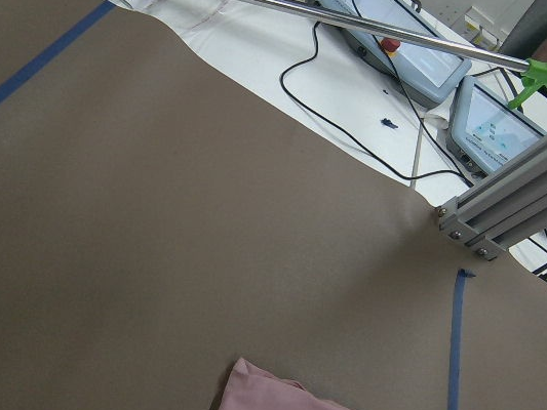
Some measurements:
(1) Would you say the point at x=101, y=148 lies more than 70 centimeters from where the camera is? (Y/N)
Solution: N.
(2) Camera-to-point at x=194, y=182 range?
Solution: 36.3 centimeters.
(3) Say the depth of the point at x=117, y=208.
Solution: 32.0 centimeters.
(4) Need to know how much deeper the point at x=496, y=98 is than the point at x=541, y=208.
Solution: 46.7 centimeters.
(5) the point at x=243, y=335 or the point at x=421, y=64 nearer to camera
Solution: The point at x=243, y=335.
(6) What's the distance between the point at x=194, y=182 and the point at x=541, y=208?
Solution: 29.4 centimeters.
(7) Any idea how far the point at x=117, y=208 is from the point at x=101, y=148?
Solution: 5.1 centimeters.
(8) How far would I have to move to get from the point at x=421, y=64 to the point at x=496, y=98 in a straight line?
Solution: 17.9 centimeters.
